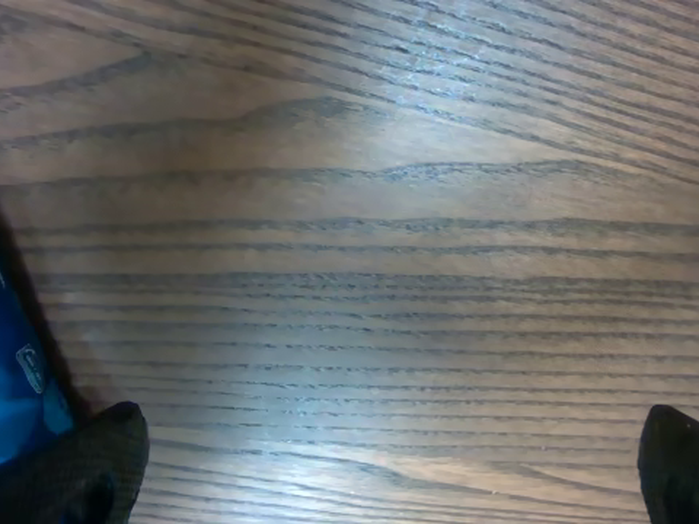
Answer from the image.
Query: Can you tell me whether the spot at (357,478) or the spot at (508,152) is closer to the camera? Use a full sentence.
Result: Of the spot at (357,478) and the spot at (508,152), the shallower in depth is the spot at (508,152).
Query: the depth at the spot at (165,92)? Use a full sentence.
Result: By my estimate, the spot at (165,92) is 13.5 cm from the camera.
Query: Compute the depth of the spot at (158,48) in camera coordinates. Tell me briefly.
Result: The depth of the spot at (158,48) is 13.2 cm.
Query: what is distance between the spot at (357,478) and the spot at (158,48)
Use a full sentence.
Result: A straight line from the spot at (357,478) to the spot at (158,48) would be 15.9 cm long.
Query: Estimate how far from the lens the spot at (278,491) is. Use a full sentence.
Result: The distance from the camera to the spot at (278,491) is 18.1 cm.
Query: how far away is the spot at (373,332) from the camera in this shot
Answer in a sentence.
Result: The distance between the camera and the spot at (373,332) comes out to 16.2 cm.
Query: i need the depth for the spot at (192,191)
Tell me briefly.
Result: The depth of the spot at (192,191) is 14.4 cm.
